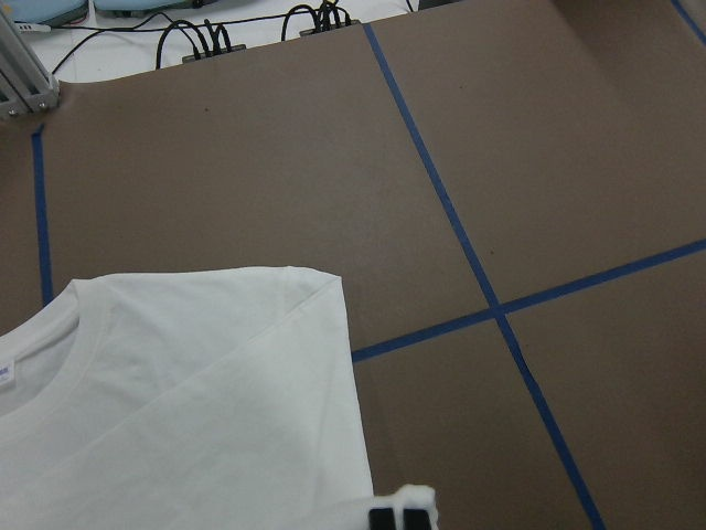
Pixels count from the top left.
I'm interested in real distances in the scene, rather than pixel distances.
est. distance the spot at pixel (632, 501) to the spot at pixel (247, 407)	0.319 metres
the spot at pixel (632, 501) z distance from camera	0.404 metres
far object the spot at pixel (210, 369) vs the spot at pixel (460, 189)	The spot at pixel (460, 189)
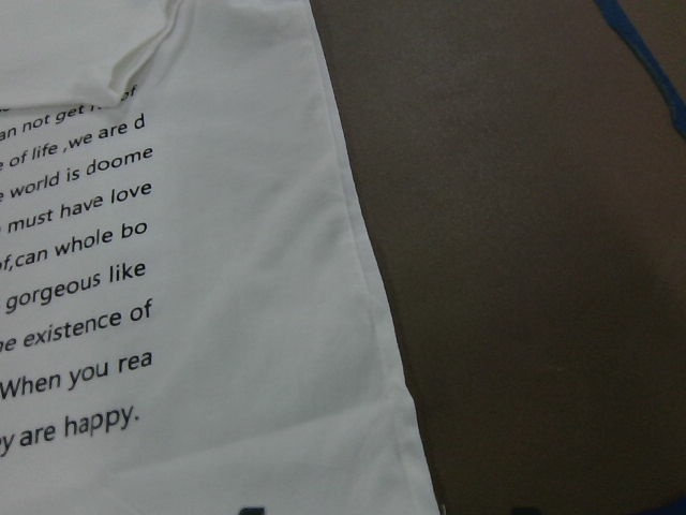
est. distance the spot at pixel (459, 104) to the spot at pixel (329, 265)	0.100 metres
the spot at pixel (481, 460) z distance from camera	0.177 metres
